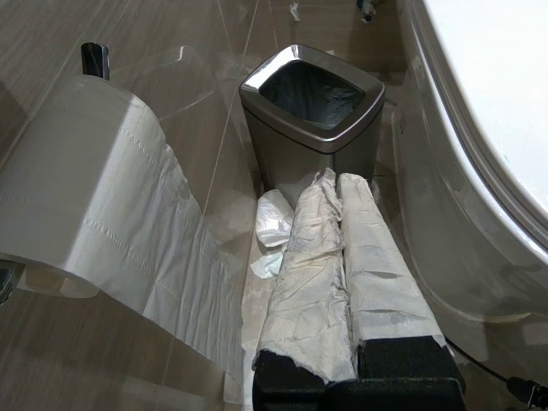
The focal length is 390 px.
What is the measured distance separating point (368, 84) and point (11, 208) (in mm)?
589

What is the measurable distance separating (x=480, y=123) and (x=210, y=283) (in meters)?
0.311

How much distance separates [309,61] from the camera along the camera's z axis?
712 mm

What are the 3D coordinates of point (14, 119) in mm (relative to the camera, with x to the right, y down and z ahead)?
(-161, -53, 251)

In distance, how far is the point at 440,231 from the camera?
62.6 cm

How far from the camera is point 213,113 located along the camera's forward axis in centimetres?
59.8

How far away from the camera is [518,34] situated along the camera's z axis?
1.405 feet

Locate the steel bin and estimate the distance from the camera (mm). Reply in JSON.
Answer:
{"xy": [311, 107], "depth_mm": 762}

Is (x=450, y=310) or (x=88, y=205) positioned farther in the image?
(x=450, y=310)

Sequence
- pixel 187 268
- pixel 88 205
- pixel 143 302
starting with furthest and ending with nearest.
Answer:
pixel 187 268, pixel 143 302, pixel 88 205

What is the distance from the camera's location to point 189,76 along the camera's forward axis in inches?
19.71

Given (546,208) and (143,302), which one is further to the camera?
(546,208)

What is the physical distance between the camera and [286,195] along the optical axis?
820mm

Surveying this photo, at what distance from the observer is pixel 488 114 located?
0.380 meters

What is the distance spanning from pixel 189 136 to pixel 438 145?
31.5cm

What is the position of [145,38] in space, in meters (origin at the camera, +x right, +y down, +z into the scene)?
(-0.126, -0.164, 0.391)

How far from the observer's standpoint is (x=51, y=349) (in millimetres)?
297

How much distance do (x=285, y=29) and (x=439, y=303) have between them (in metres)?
0.788
